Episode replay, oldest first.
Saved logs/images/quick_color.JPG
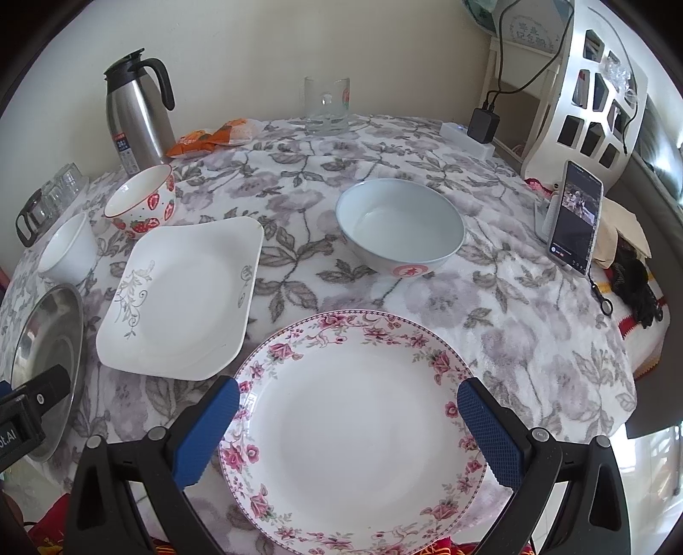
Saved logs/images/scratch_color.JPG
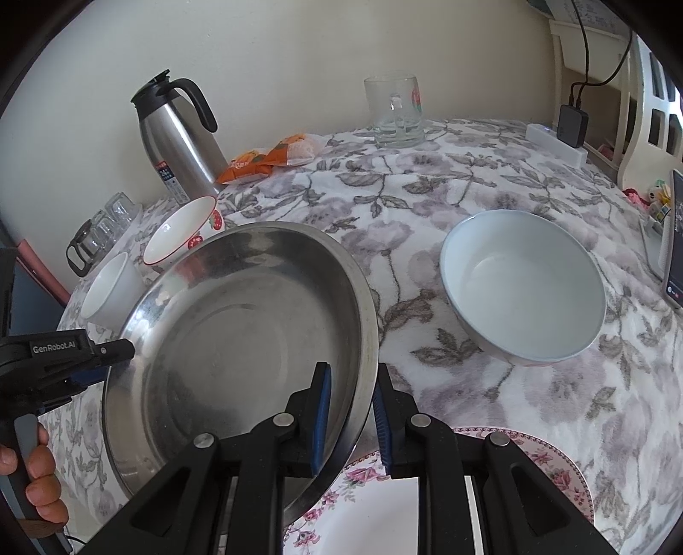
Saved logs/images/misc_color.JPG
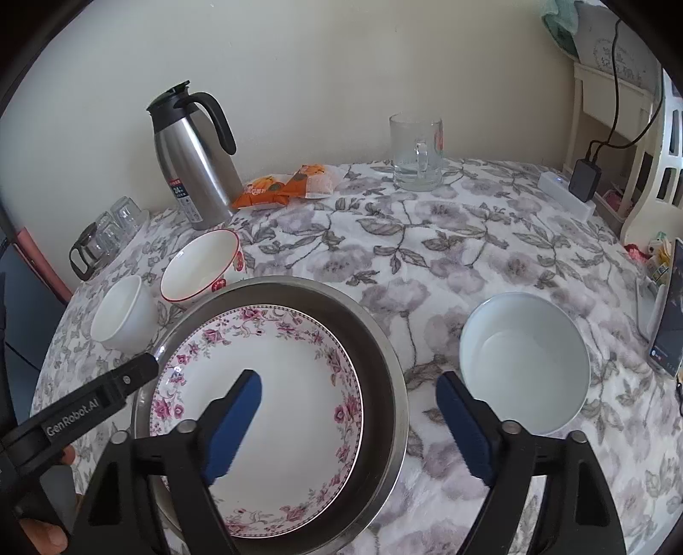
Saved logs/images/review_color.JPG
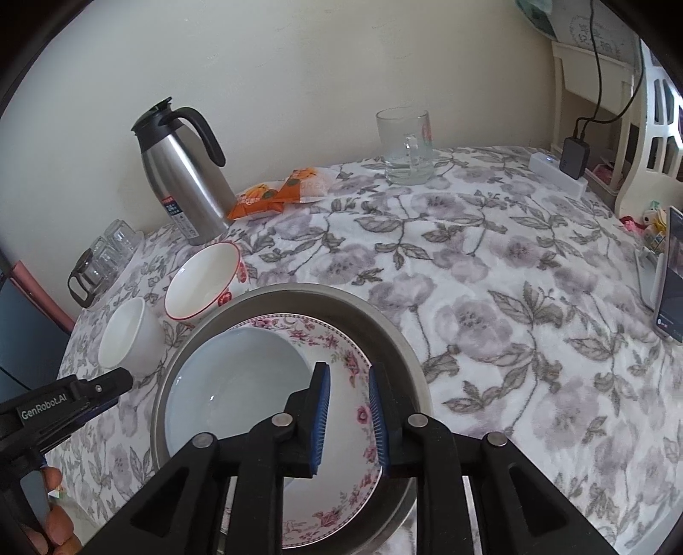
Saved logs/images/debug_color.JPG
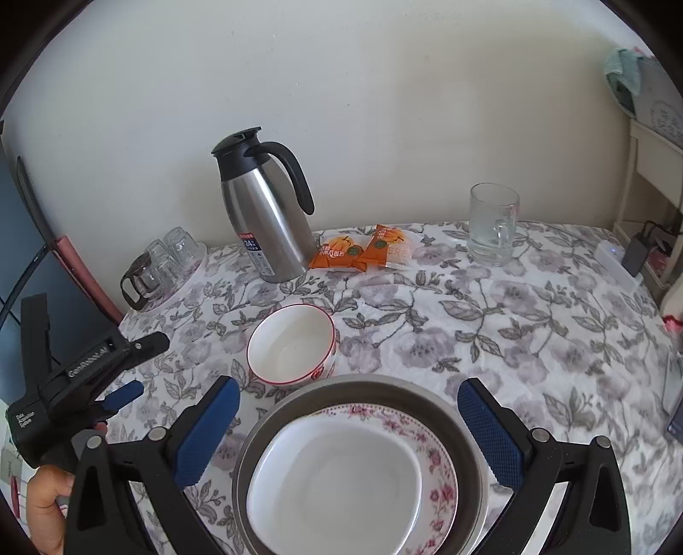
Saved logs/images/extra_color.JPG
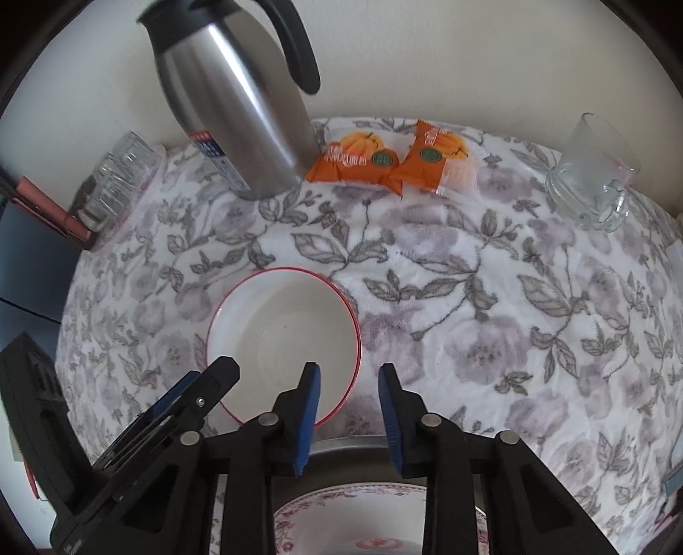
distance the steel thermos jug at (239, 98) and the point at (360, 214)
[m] 0.163
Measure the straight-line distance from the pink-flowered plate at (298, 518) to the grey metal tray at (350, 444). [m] 0.083
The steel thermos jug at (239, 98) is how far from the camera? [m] 0.163
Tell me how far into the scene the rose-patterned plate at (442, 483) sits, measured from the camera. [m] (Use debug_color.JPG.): 0.173
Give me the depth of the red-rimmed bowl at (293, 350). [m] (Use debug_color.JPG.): 0.357
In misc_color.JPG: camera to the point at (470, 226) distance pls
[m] 0.307
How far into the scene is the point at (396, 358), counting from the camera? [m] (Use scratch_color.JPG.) 0.172
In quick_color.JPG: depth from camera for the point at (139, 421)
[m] 0.156
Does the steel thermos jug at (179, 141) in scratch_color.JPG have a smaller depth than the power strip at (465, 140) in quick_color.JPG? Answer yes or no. Yes
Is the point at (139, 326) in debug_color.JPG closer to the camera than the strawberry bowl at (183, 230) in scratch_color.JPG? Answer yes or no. No
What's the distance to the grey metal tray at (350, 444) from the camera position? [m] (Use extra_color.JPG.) 0.139
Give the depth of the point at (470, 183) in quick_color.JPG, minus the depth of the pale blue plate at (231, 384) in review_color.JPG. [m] 0.169
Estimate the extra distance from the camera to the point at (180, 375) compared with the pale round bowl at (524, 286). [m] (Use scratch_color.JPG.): 0.023
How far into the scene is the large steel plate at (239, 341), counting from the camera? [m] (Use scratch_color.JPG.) 0.179
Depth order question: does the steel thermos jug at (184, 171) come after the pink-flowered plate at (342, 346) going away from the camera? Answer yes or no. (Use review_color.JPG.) Yes
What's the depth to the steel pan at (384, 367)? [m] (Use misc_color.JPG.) 0.160
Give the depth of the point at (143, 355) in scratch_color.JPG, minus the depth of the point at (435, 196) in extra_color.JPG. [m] -0.050
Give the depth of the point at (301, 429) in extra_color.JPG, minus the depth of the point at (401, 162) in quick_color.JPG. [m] -0.279
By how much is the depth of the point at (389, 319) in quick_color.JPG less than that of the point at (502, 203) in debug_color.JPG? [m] 0.140
